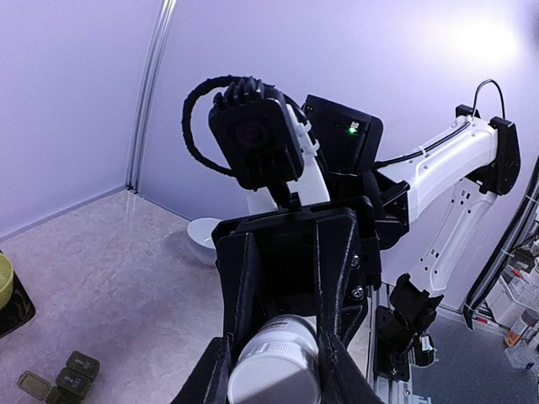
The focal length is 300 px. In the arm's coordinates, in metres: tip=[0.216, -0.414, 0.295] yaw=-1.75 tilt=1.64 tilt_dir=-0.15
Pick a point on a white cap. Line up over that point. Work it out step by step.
White cap: pixel (275, 374)
Where the gripper would land: (274, 349)
Gap right in the picture ≈ -0.001 m
Gap up in the picture ≈ -0.016 m
Picture right, in the arm's axes = (cos(yaw), sin(yaw)) = (cos(-1.75), sin(-1.75)) = (-0.178, -0.984)
Picture up, in the arm's axes = (-sin(yaw), cos(yaw)) = (0.984, -0.178)
Move = gap right × picture right + gap up × picture up = -0.001 × (-0.178, -0.984) + (-0.016) × (0.984, -0.178) = (-0.016, 0.004) m
Goal = tip + move = (0.216, -0.414) + (-0.016, 0.004) = (0.200, -0.410) m
Distance to move = √((-0.016)² + 0.004²) = 0.016 m
Lined up before moving (within 0.02 m)? 0.016 < 0.02, so yes
